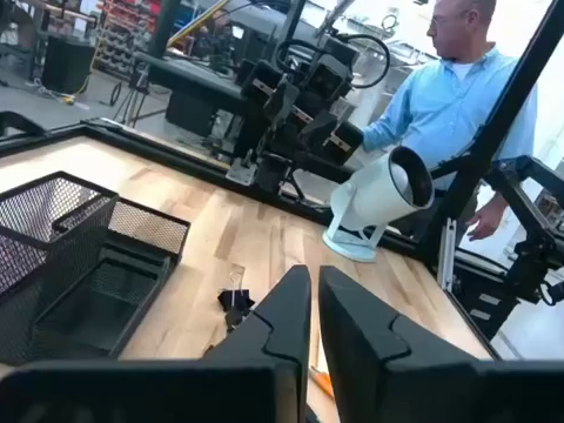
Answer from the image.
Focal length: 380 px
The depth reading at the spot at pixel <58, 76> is 3.324 m.
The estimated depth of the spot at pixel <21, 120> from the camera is 0.574 m.
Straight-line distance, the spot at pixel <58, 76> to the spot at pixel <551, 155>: 4.408 m.
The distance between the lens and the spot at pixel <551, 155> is 3.343 m.
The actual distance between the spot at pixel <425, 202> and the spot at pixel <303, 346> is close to 0.619 m.
